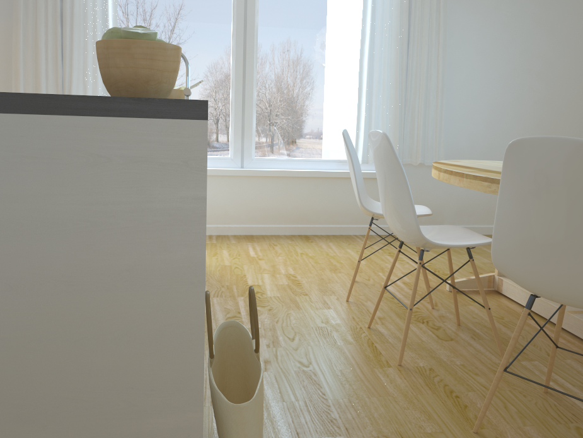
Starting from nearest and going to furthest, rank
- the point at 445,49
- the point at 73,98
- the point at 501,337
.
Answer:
1. the point at 73,98
2. the point at 501,337
3. the point at 445,49

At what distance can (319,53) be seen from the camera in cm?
458

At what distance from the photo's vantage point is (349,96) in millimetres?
4684

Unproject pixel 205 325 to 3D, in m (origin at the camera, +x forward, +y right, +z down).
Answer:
(2.55, -0.39, 0.48)

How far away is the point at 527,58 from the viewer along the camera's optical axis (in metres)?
4.78

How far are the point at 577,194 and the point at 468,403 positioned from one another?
87 cm

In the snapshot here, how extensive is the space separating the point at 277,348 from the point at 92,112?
1.48 metres

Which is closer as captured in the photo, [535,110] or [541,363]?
[541,363]

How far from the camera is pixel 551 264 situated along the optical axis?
58.8 inches

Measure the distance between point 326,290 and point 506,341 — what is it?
1.02 meters

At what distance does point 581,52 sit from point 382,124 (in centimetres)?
198

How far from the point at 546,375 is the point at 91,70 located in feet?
12.0

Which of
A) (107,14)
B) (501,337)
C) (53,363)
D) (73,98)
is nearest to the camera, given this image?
(73,98)

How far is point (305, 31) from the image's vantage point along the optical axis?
14.9 ft

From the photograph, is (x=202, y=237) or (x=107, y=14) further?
(x=107, y=14)

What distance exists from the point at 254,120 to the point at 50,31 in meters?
1.66

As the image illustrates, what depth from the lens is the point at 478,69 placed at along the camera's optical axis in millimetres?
4727

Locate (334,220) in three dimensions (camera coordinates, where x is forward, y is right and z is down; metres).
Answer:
(4.75, 0.37, 0.01)

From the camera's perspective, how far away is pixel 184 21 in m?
4.38

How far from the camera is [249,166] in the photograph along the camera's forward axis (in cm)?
462

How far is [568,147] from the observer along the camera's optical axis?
135 cm

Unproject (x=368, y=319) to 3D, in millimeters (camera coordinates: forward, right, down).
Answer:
(2693, 367, 478)

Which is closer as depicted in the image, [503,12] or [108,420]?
[108,420]
